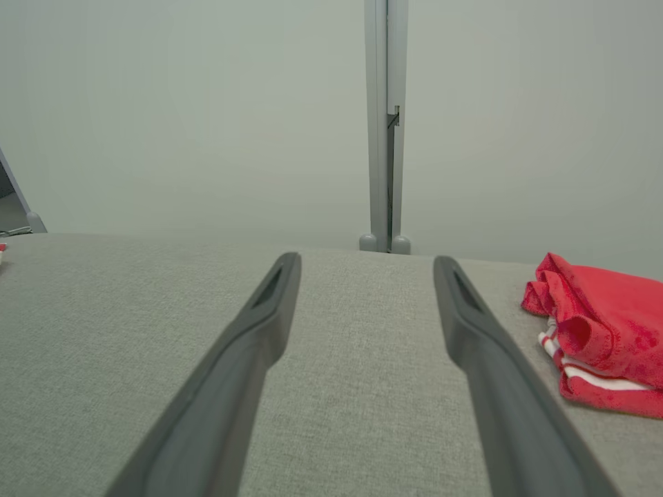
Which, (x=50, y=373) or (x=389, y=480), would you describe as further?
(x=50, y=373)

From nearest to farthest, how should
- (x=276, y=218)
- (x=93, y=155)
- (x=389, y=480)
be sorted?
(x=389, y=480) < (x=276, y=218) < (x=93, y=155)

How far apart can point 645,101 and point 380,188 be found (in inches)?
17.94

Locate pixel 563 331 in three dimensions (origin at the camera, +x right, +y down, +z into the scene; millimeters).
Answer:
(173, 62, 231)

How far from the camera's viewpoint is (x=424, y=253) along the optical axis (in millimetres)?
708

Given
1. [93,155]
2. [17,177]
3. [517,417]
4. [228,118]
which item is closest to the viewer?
[517,417]

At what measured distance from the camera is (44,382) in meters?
0.273

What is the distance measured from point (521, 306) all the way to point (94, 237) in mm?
610

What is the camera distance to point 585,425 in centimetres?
19.7

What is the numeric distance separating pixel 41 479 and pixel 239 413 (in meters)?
0.236

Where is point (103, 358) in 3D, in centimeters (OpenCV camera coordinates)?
(-18.4, 8.9, 28.9)

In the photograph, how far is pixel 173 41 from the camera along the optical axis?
646 millimetres

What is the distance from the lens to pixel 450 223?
2.149 feet

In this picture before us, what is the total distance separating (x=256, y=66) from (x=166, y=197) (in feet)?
1.301

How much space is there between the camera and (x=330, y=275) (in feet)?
1.249

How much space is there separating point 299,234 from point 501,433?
28.65 inches

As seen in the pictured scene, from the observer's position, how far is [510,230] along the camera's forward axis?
623mm

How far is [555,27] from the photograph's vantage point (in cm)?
45.1

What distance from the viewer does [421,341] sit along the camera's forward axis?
0.893 feet

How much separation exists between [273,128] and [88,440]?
0.571 metres

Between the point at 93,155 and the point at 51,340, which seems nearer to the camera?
the point at 51,340

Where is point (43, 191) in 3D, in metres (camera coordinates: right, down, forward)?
(-0.773, -0.154, 0.966)

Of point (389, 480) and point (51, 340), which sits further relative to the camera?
point (51, 340)
